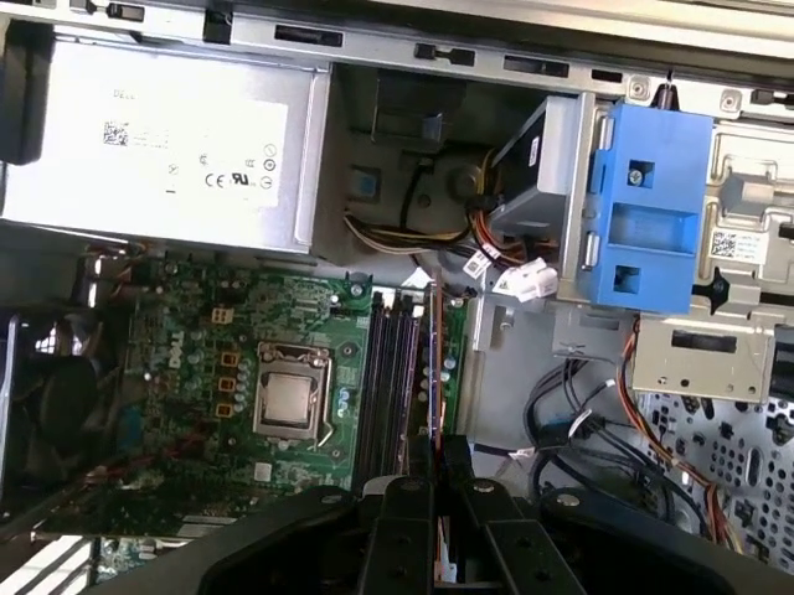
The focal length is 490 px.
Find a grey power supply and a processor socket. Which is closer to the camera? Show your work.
Grey power supply: at (161, 143), depth ~ 20.3 cm
Processor socket: at (289, 398), depth ~ 34.6 cm
Depths: 20.3 < 34.6
Closer: grey power supply
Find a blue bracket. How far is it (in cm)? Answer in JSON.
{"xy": [644, 211], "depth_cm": 20.2}
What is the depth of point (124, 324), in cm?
29.2
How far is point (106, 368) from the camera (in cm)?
28.1
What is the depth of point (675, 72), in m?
0.198
